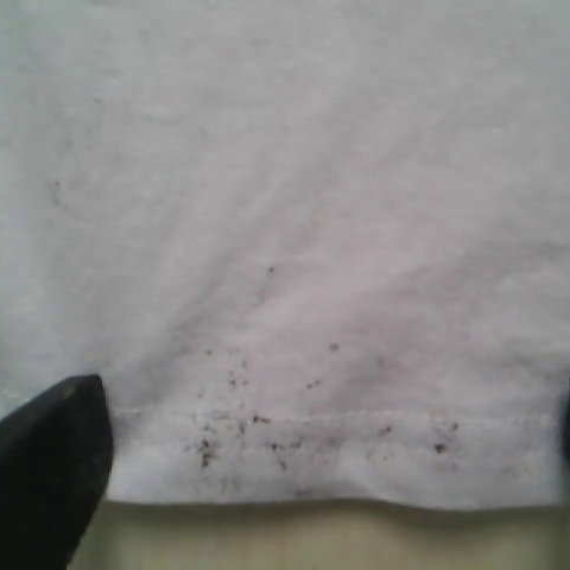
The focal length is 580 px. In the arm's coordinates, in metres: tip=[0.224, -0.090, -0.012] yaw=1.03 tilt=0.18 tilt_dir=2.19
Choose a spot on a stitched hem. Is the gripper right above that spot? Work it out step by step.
Stitched hem: pixel (342, 457)
Spot straight below the gripper: (336, 413)
Gap right in the image ≈ 0.002 m
Gap up in the image ≈ -0.008 m
Image right, in the arm's axes = (cos(yaw), sin(yaw)) = (cos(1.03), sin(1.03)) = (0.515, 0.857)
Image up, in the arm's axes = (-sin(yaw), cos(yaw)) = (-0.857, 0.515)
Move = gap right × image right + gap up × image up = 0.002 × (0.515, 0.857) + (-0.008) × (-0.857, 0.515) = (0.008, -0.002) m
New position = tip + move = (0.224, -0.090) + (0.008, -0.002) = (0.232, -0.092) m
Length of the move = √(0.008² + (-0.002)²) = 0.008 m
Lined up (within 0.02 m)? 0.008 < 0.02, so yes
